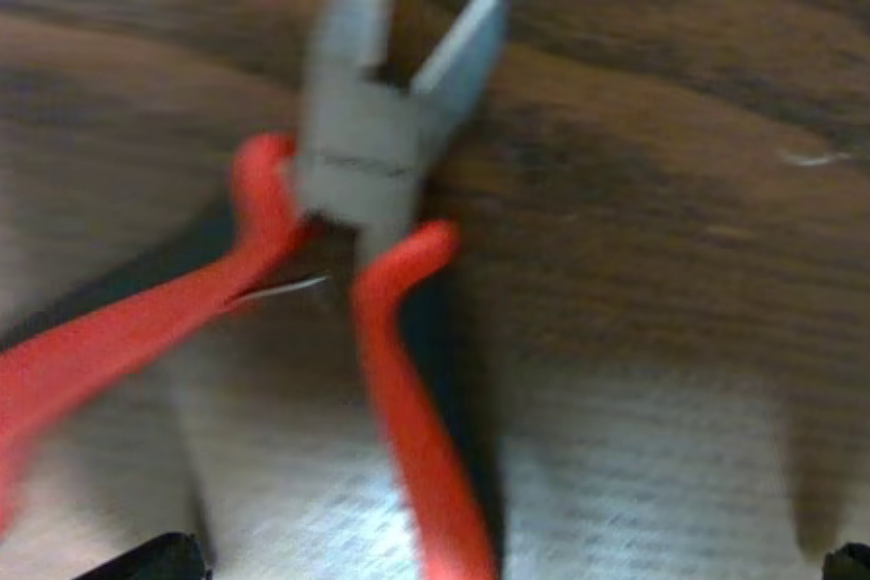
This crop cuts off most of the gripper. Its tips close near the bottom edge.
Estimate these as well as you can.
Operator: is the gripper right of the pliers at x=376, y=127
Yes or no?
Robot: Yes
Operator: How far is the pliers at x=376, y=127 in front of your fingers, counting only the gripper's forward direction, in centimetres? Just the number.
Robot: 0.6
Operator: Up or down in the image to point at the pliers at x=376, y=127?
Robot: up
